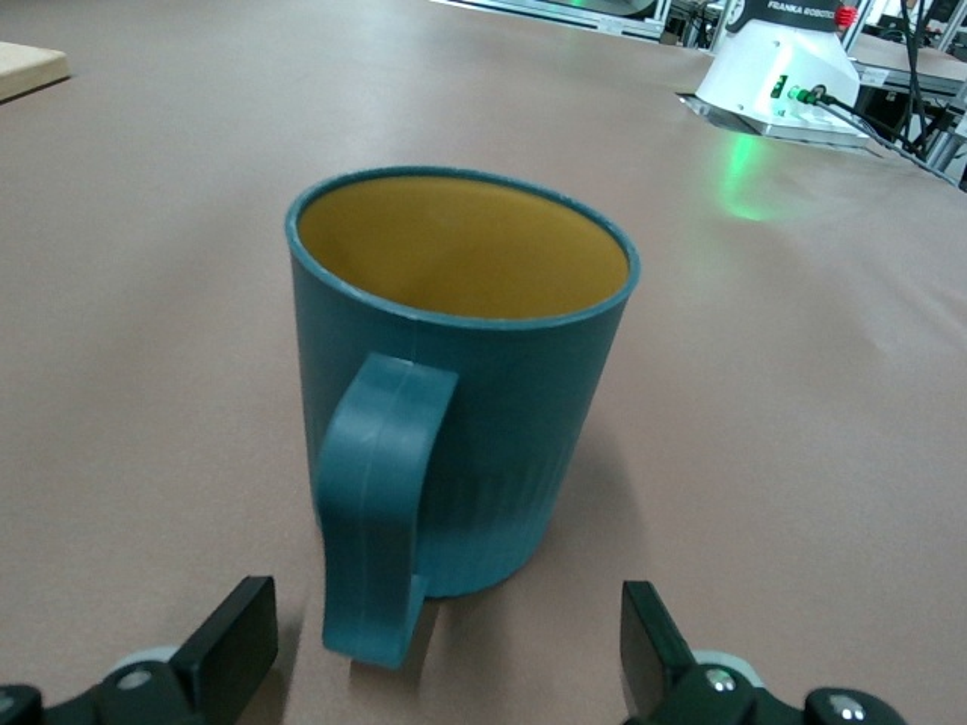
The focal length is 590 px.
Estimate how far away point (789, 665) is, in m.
0.164
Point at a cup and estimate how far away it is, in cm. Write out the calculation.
Location: (461, 295)
Opposite edges: (455, 169), (493, 583)
Apparent size = √((493 − 455)² + (583 − 169)²) = 416 px
Physical size ≈ 11.6 cm
Distance = focal length × physical size ÷ apparent size = 590 × 11.6 ÷ 416 = 16.5 cm
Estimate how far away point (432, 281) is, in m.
0.178
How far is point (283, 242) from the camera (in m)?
0.315
